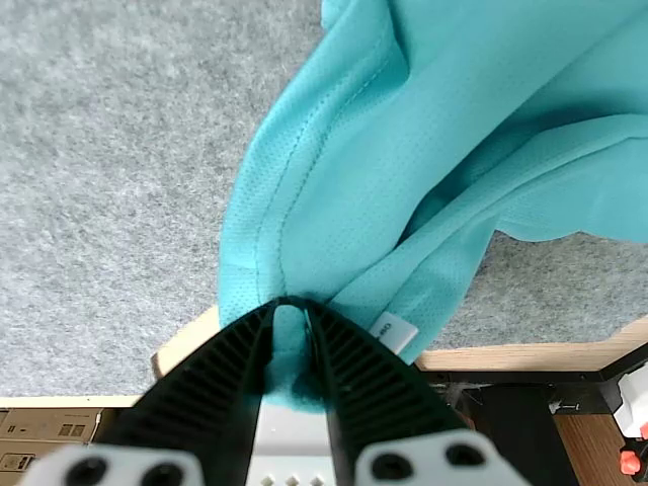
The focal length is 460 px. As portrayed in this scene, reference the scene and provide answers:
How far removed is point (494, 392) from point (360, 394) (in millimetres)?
198

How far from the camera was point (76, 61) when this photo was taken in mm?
146

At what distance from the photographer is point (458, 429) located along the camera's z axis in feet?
0.268

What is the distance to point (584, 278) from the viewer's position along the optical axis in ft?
0.677

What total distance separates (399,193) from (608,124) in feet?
0.212

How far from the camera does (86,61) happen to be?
0.146 meters

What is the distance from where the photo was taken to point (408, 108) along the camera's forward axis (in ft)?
0.399

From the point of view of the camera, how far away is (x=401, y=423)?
85mm

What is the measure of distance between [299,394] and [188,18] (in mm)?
113

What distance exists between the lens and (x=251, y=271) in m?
0.140

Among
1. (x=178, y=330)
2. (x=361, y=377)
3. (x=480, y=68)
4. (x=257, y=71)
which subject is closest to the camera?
(x=361, y=377)

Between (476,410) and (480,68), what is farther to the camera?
(476,410)

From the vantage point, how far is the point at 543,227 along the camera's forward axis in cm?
16.7

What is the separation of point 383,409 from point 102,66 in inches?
5.20

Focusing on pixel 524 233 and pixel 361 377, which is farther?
pixel 524 233

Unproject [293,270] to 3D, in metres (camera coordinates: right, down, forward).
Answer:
(-0.006, 0.010, 0.138)

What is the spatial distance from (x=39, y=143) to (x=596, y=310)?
0.816ft

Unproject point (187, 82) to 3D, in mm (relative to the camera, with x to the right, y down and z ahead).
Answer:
(-40, -51, 150)

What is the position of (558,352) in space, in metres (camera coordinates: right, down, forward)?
(0.131, 0.061, 0.245)

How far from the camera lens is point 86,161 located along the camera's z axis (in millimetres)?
169

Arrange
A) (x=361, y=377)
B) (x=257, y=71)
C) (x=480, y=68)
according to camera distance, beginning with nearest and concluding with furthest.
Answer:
(x=361, y=377), (x=480, y=68), (x=257, y=71)

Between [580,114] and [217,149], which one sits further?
[217,149]

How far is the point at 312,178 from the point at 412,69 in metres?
0.039
